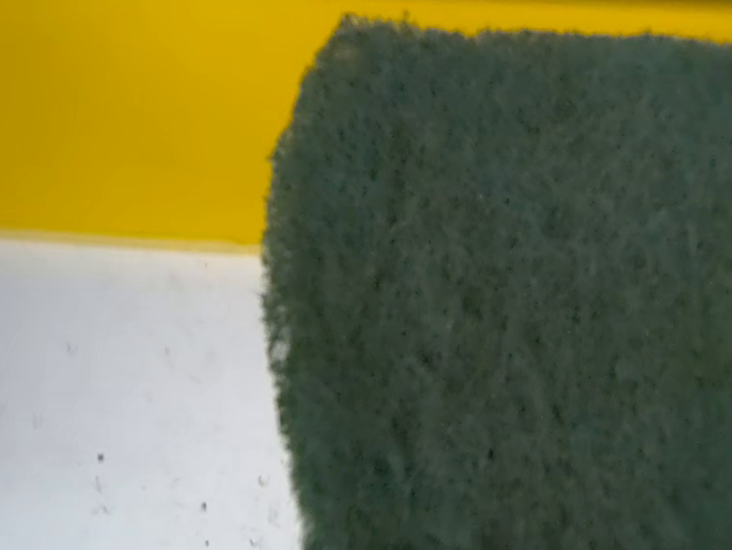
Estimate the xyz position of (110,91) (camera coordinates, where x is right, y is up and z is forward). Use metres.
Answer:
(-0.089, 0.063, 0.287)

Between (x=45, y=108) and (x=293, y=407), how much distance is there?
0.239m

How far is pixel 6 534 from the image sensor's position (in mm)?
252

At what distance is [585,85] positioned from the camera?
8.2 cm

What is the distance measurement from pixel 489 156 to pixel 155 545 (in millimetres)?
194

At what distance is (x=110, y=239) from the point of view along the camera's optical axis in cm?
27.0

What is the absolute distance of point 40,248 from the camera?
0.286 metres

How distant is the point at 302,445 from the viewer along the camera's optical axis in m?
0.088

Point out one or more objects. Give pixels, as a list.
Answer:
- dark-green-on-yellow sponge (538,335)

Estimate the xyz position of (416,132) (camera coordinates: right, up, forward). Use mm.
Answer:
(8, 18, 90)

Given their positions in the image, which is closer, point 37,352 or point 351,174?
point 351,174

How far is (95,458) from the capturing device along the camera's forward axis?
0.251 metres

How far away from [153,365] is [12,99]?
11.4 centimetres

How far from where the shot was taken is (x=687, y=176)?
76 mm

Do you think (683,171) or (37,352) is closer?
(683,171)

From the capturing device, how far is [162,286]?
0.874 feet

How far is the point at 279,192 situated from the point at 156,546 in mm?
177
